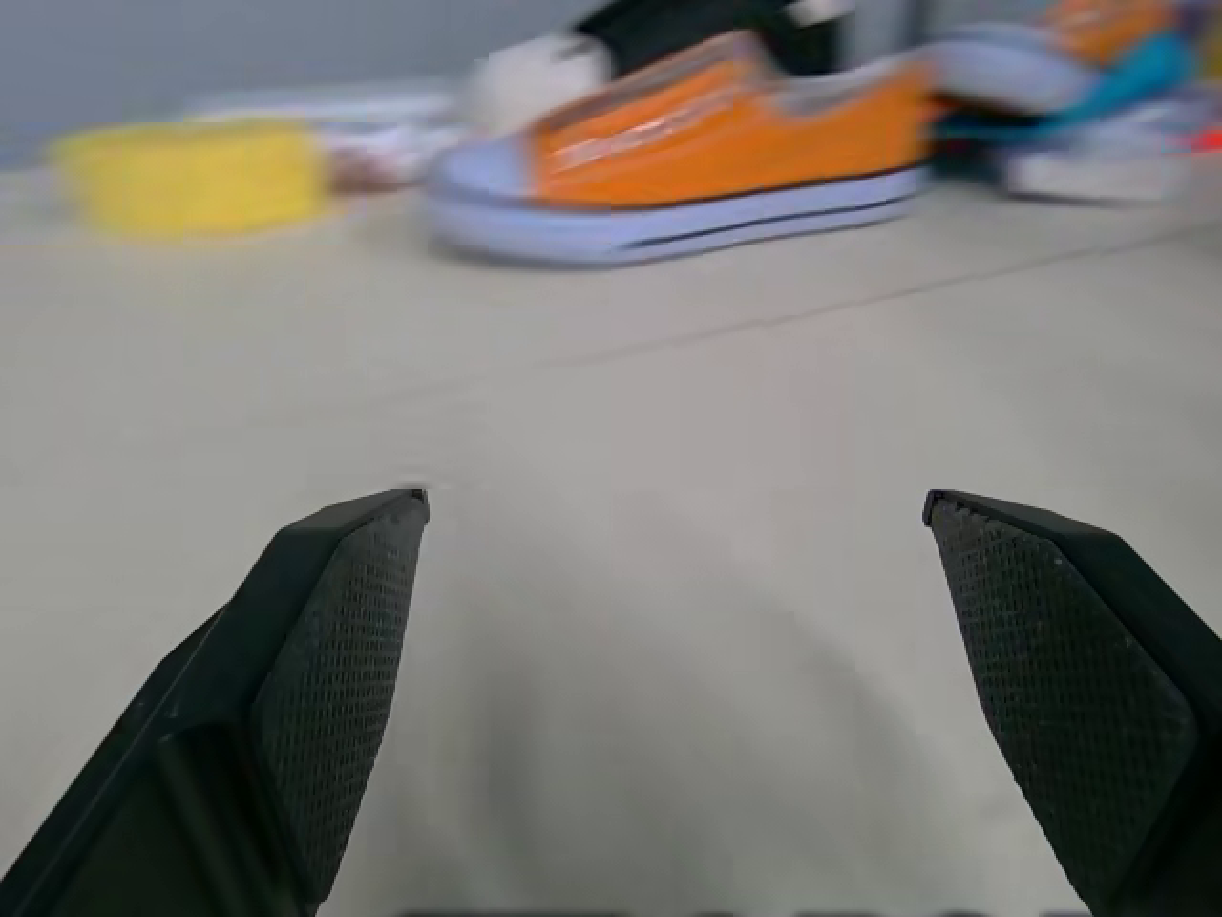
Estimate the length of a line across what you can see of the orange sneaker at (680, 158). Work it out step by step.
Physical span ≈ 9.4 cm
Opposite edges: (664, 62), (696, 250)
Span in the image = √((696 - 664)² + (250 - 62)²) = 191 px
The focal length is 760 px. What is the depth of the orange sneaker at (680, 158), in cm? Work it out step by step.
Depth = focal length · physical span / span in the image = 760 · 9.4 / 191 = 37.4 cm
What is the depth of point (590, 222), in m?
0.35
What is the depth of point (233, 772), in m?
0.06
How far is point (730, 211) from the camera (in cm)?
36.6
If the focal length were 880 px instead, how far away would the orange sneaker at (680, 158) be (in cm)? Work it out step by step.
Depth = focal length · physical span / span in the image = 880 · 9.4 / 191 = 43.3 cm
